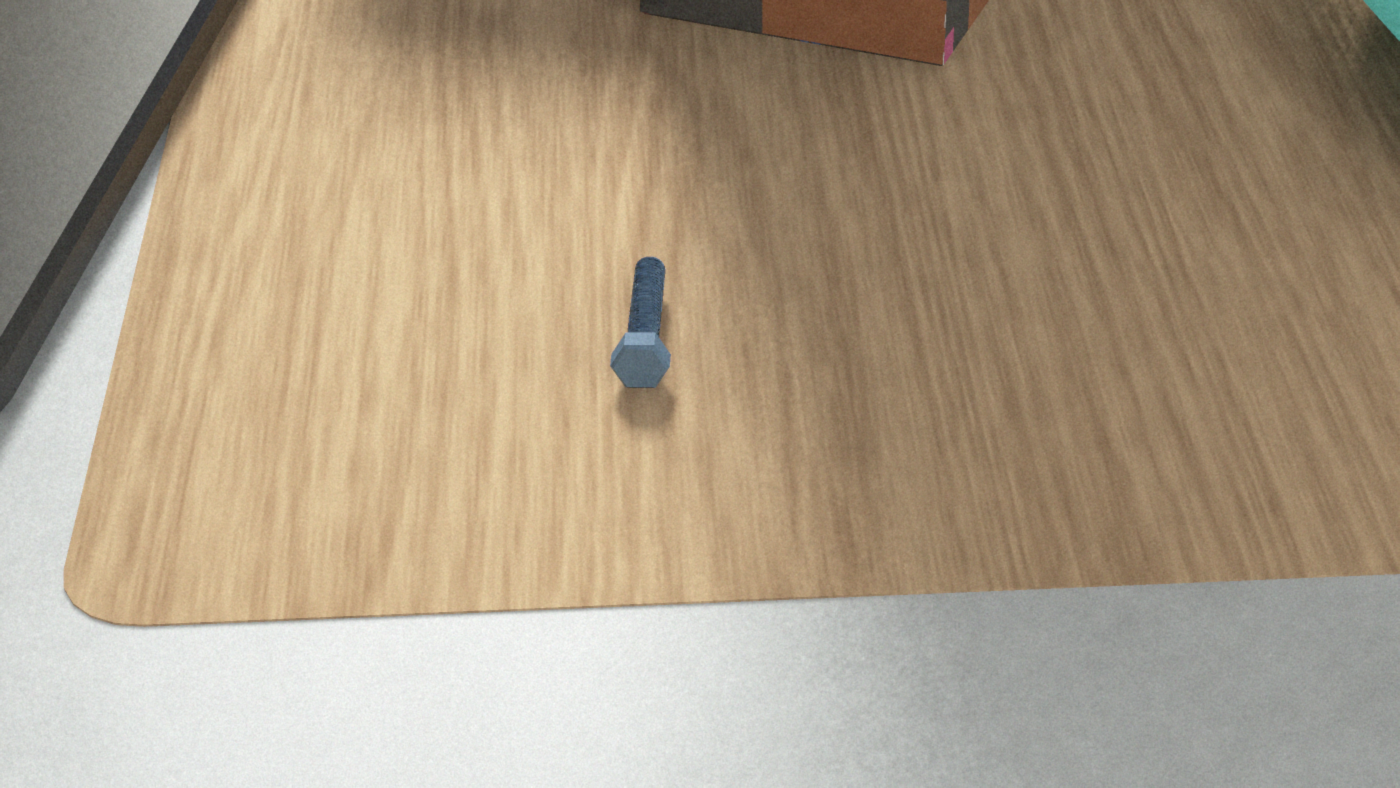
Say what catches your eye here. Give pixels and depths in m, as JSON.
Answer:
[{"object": "bolt", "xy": [641, 337], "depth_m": 0.391}]

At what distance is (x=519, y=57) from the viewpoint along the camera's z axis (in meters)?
0.481

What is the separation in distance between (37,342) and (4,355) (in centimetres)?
1.2

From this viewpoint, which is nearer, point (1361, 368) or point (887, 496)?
point (887, 496)

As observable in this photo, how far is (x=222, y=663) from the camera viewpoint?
0.344 m

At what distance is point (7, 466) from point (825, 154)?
150 millimetres

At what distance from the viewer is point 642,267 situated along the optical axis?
0.411 m

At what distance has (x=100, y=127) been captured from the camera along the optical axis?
1.449 ft

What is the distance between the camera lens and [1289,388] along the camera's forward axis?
0.392m

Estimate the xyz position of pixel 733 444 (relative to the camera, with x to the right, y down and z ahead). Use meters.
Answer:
(0.005, 0.007, 0.382)

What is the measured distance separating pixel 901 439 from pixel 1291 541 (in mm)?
58

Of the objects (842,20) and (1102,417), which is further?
(842,20)

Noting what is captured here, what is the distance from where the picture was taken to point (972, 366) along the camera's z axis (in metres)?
0.397

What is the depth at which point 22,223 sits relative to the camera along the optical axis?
41.6 centimetres

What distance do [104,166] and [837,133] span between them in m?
0.125

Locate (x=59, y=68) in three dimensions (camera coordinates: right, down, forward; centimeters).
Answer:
(-11.3, -5.7, 45.9)

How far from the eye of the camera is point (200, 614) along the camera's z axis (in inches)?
13.85

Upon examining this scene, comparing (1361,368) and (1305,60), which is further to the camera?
(1305,60)
